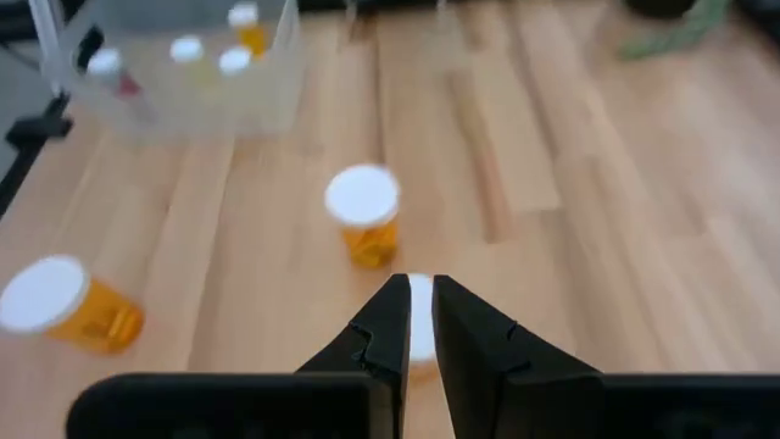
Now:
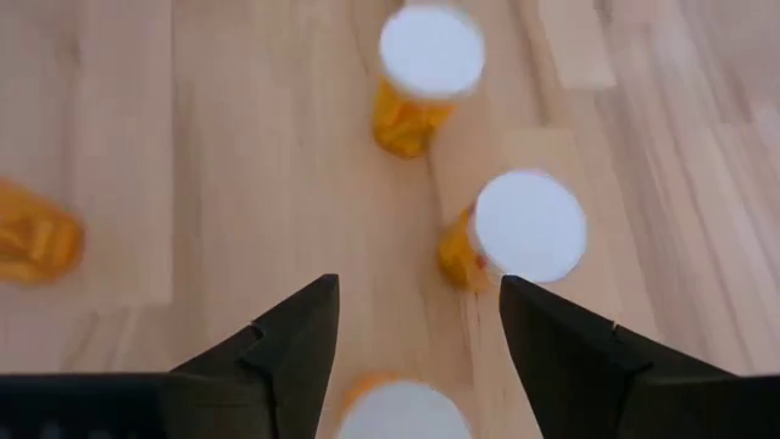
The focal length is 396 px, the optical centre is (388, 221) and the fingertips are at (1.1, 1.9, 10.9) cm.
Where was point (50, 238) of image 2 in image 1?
[122, 323]
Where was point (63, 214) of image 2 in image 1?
[134, 307]
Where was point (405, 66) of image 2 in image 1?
[341, 207]
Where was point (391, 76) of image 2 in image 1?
[333, 215]
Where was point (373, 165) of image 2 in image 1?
[346, 275]
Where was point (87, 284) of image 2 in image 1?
[137, 352]
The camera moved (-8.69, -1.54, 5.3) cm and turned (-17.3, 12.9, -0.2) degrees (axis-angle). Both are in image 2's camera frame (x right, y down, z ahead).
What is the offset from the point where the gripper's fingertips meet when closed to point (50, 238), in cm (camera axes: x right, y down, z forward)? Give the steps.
Same point in image 1: (122, 323)
Lens distortion: small
Corrected for the turn = (122, 323) rotated by (17.3, -12.9, 0.2) degrees = (-20, 208)
Disparity in x = -20 - 50 = -70 px
Pixels from centre = -20 - 388 = -408 px
Depth = (focal length · move right - pixels from centre · move ahead) / disparity = (396 · (-8.69) - (-408) · 5.3) / (-70) = (-3441.24 - (-2162.4)) / (-70) = -1278.84 / (-70) = 18.3 cm
Right of the camera ≈ -15.8 cm
Down from the camera ≈ 0.8 cm
From the fingertips = (right, down, depth) - fingertips = (-15.8, 0.8, 18.3) - (1.1, 1.9, 10.9) = (-16.9, -1.1, 7.4) cm
Is that point where the fingertips would close? no
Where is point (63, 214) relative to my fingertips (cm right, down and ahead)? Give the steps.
Same point in image 1: (134, 307)
Lens distortion: small
Corrected for the turn = (134, 307) rotated by (17.3, -12.9, 0.2) degrees = (-8, 189)
Disparity in x = -8 - 63 = -71 px
Pixels from centre = -8 - 388 = -396 px
Depth = (focal length · move right - pixels from centre · move ahead) / disparity = (396 · (-8.69) - (-396) · 5.3) / (-71) = (-3441.24 - (-2098.8)) / (-71) = -1342.44 / (-71) = 18.9 cm
Right of the camera ≈ -15.7 cm
Down from the camera ≈ -0.4 cm
From the fingertips = (right, down, depth) - fingertips = (-15.7, -0.4, 18.9) - (1.1, 1.9, 10.9) = (-16.8, -2.3, 8.0) cm
Is that point where the fingertips would close? no
